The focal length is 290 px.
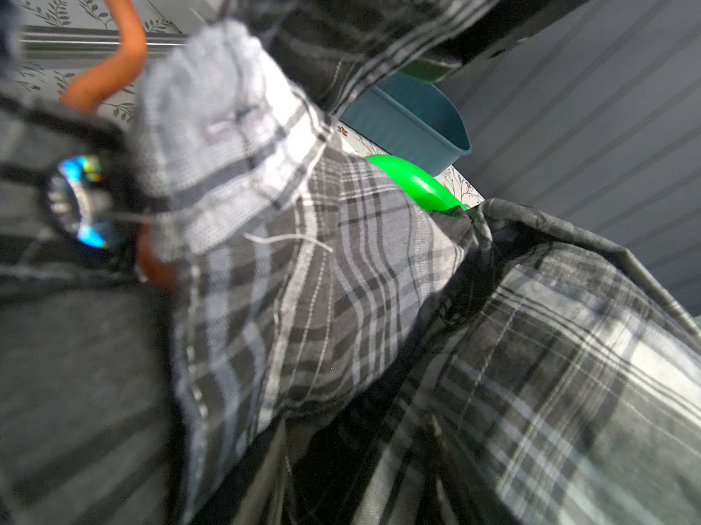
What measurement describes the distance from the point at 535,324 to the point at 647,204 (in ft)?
1.91

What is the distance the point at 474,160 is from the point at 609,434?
559 mm

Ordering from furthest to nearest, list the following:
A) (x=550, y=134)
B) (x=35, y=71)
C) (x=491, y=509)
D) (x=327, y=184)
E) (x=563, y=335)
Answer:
(x=550, y=134) → (x=35, y=71) → (x=563, y=335) → (x=327, y=184) → (x=491, y=509)

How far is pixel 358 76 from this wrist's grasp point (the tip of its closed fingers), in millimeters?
107

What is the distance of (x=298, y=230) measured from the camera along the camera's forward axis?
0.08 metres

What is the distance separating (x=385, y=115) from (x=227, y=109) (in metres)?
0.35

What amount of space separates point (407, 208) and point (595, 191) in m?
0.57

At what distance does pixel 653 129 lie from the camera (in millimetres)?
443

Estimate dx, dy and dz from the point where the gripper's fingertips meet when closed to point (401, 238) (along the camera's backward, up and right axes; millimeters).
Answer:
(-21, 59, 19)

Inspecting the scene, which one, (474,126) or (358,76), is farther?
(474,126)

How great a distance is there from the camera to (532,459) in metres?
0.09

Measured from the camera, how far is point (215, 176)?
6.0 cm

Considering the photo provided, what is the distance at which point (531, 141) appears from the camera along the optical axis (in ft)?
1.70

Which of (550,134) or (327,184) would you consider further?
(550,134)

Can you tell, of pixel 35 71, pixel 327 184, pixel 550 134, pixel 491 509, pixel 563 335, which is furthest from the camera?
pixel 550 134

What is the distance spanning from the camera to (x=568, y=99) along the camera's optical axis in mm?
468

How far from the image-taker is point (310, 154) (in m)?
0.08

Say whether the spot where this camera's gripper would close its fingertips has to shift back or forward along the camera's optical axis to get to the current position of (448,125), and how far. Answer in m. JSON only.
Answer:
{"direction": "forward", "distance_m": 0.398}

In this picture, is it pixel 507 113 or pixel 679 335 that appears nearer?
pixel 679 335

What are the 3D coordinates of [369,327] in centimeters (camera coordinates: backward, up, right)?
(-10.3, -2.1, 0.7)

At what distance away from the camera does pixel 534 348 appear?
4.22 inches

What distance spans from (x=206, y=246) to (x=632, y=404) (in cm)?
14.0

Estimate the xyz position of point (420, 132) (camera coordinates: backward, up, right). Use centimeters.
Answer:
(-38.5, 16.0, 9.2)

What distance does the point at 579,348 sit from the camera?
106 mm

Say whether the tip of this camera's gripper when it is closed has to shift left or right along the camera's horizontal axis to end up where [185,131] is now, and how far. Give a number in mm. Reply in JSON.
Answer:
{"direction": "left", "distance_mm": 32}

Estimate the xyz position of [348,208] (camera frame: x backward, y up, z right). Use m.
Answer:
(-0.103, 0.018, -0.001)
